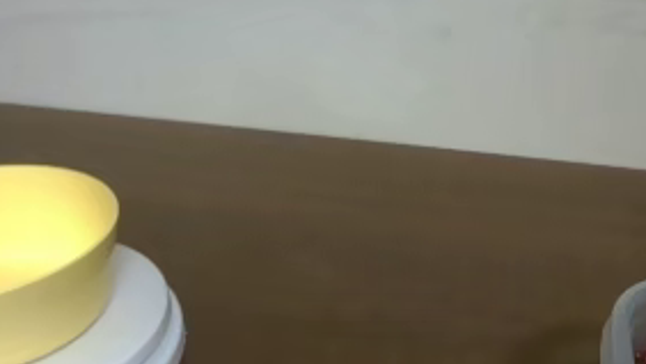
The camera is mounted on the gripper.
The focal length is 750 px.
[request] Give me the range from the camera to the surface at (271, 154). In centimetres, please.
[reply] 62 centimeters.
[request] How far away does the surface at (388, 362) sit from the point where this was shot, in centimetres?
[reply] 38 centimeters.
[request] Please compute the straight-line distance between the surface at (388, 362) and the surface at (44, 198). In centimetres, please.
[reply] 19 centimeters.
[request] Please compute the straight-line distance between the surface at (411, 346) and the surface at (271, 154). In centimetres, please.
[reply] 27 centimeters.
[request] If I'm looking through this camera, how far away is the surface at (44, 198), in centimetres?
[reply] 40 centimeters.
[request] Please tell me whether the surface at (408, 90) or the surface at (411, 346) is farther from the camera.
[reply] The surface at (408, 90).
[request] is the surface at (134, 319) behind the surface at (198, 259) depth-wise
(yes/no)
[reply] No.
